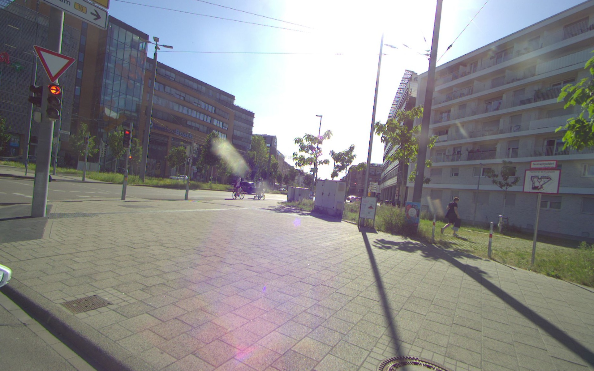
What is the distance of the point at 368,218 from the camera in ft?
42.4

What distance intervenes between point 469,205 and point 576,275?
35.9 metres

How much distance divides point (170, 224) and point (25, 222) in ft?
10.1

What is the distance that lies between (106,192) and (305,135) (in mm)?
13889

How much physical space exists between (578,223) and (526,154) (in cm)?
793

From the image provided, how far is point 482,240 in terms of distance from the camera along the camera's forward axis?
43.4 ft

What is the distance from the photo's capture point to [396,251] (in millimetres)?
7825

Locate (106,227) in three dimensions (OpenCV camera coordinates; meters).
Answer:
(-4.53, 0.77, 7.21)

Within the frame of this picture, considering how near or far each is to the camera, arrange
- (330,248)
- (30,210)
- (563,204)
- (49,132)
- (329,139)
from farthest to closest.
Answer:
1. (49,132)
2. (563,204)
3. (329,139)
4. (30,210)
5. (330,248)

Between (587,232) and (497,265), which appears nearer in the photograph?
(497,265)

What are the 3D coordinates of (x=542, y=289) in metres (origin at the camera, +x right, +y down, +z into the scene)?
(4.49, 1.70, 5.61)

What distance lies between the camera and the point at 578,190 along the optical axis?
27.8m

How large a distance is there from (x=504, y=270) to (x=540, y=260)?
10.5 feet

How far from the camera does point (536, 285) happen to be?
5.79 m

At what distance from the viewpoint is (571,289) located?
19.2 feet

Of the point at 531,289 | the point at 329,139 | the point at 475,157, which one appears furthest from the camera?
the point at 475,157

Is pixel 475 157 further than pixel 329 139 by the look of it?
Yes

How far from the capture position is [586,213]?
27531mm

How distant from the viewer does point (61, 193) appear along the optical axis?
1399 centimetres

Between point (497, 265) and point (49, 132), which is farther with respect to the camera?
point (49, 132)

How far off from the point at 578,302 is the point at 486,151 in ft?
123

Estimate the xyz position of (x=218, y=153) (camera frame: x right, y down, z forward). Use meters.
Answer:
(-9.60, -4.69, 36.51)

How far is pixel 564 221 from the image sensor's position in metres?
29.1
